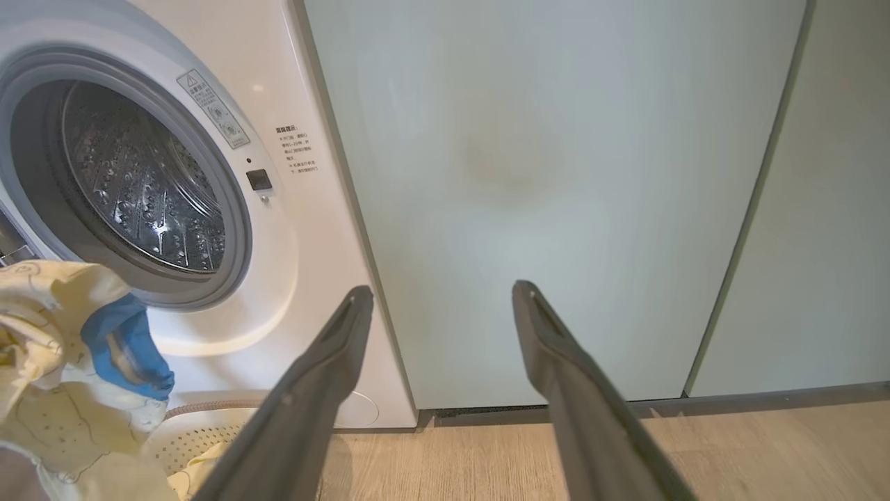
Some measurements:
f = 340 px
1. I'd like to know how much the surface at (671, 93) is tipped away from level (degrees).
90
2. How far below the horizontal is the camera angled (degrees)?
30
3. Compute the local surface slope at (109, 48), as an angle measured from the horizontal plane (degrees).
84
